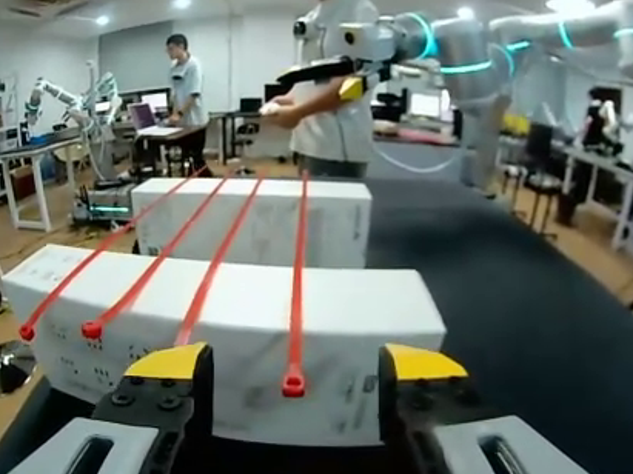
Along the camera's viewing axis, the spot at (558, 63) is 416.8cm out.
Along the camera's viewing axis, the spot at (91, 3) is 270.9cm out.
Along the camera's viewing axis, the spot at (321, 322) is 15.3cm out.
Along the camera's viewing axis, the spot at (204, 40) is 431.8cm out.
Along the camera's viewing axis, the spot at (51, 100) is 351.6cm out.
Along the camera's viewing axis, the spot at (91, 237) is 217.0cm out.
